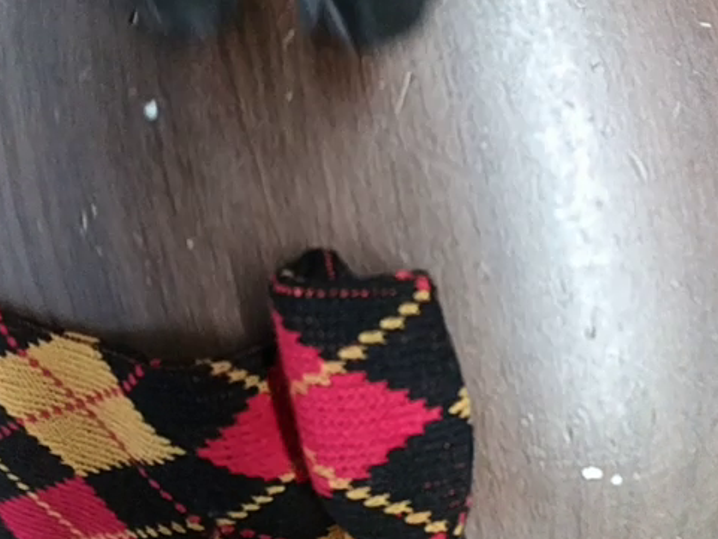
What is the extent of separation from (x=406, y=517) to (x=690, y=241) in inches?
3.22

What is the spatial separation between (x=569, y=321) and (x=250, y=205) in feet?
0.22

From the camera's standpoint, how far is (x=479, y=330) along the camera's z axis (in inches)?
3.77

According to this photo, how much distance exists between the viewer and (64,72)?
95 millimetres

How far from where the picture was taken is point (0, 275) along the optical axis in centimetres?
9.9

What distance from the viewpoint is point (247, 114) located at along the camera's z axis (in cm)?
9.4

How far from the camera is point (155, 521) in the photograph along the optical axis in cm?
9.5

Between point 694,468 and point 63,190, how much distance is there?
160 mm

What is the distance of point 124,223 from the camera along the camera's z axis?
0.10m

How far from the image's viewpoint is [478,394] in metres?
0.10

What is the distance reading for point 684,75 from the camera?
0.295 feet

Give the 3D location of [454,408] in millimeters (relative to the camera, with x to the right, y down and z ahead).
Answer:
(15, 22, 77)

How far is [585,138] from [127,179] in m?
0.09

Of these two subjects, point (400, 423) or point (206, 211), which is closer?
point (400, 423)

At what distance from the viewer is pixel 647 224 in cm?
9.3

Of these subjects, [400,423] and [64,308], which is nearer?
[400,423]

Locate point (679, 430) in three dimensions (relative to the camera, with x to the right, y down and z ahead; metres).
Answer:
(0.074, 0.037, 0.096)

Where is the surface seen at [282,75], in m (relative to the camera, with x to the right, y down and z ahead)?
(-0.015, -0.038, 0.094)

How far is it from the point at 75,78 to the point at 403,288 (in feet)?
0.28
